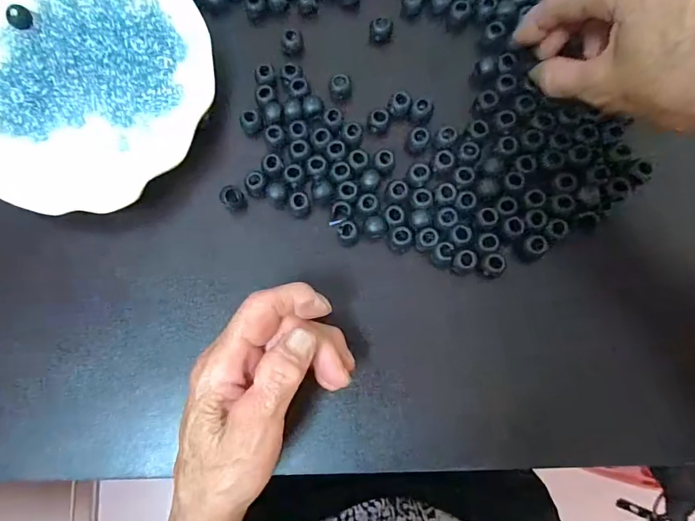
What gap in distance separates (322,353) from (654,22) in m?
0.221

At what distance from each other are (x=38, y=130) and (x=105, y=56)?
7.1cm

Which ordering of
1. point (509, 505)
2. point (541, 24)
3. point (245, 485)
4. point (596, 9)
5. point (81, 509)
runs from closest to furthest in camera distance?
point (245, 485) < point (596, 9) < point (541, 24) < point (509, 505) < point (81, 509)

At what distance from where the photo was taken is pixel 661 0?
0.216 meters

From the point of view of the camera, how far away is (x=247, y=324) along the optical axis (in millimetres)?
220

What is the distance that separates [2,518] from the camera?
0.854 m

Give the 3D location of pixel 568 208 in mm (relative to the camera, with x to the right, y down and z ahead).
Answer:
(134, -32, 287)

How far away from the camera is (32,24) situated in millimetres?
294

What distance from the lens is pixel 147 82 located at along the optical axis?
0.295 m

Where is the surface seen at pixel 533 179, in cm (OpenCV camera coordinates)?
(11.4, -5.1, 29.1)

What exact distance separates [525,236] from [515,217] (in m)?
0.014

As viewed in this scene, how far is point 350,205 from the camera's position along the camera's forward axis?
0.936ft

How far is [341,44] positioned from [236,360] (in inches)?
9.64

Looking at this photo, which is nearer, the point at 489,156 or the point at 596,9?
the point at 596,9

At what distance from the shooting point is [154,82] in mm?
295

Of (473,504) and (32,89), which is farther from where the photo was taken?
(473,504)

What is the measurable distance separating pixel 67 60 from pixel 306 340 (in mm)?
268

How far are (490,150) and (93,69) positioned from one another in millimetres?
280

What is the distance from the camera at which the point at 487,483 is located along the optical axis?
49.5 cm

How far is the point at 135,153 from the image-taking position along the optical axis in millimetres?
290

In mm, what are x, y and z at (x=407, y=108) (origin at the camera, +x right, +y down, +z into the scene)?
(38, -101, 300)

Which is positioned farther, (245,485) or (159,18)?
(159,18)

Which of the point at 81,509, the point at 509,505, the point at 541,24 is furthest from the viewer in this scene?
the point at 81,509
